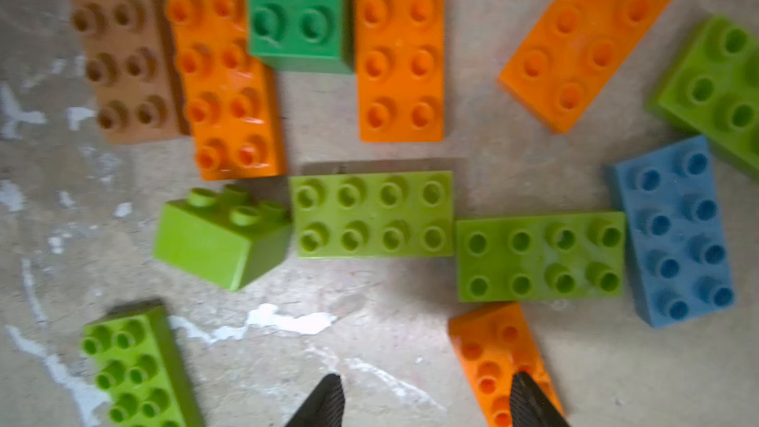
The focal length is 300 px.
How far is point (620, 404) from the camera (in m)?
0.14
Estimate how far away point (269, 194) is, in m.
0.13
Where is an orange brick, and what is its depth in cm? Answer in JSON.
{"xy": [493, 355], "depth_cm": 12.4}
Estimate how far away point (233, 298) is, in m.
0.14
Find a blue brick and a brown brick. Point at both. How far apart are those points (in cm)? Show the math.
Blue brick: at (673, 234), depth: about 11.3 cm
Brown brick: at (118, 43), depth: about 11.5 cm
Offset in the image plane: about 22.1 cm
Depth offset = 11.5 - 11.3 = 0.2 cm
Total distance = sqrt(offset in the image plane^2 + depth offset^2) = sqrt(22.1^2 + 0.2^2) = 22.1 cm
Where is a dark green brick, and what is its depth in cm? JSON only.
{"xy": [298, 6], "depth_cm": 10.0}
